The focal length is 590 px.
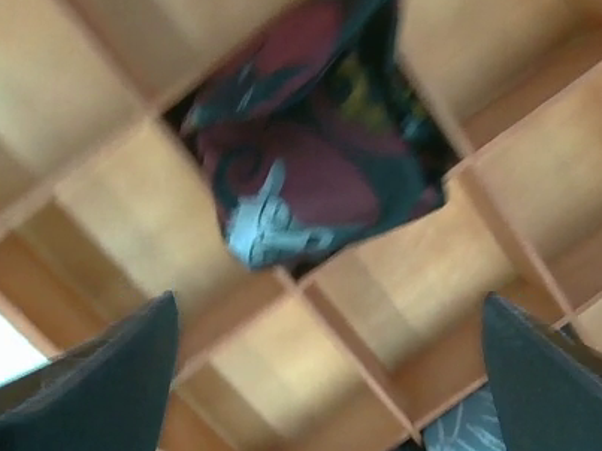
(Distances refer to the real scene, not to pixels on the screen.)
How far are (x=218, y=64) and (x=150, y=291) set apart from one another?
0.113 metres

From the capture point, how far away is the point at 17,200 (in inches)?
9.73

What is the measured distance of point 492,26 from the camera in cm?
24.8

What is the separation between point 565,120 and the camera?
26.3 centimetres

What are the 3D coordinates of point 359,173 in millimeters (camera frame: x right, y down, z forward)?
(18, -16, 177)

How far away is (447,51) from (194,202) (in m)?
0.127

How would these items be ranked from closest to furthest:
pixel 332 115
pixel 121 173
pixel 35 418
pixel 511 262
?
pixel 35 418, pixel 332 115, pixel 121 173, pixel 511 262

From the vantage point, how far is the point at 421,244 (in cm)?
27.2

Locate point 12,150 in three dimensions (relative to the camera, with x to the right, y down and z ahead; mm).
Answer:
(-116, -30, 242)

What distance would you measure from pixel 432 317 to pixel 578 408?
0.207 meters

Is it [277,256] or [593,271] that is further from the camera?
[593,271]

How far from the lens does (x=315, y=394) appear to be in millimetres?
287

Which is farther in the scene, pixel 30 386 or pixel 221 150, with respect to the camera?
pixel 221 150

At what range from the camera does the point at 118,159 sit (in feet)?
0.815

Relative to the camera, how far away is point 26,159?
0.244 m

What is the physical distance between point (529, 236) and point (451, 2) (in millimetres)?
115

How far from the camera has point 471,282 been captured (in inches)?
11.03

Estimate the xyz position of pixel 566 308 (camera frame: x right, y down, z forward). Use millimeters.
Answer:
(112, 35, 239)

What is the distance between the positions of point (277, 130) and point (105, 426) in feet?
0.378

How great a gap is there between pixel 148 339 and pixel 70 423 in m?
0.035

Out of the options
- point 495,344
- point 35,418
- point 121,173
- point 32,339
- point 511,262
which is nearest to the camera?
point 35,418

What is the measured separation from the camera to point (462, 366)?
257mm

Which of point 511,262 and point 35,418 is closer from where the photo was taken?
point 35,418
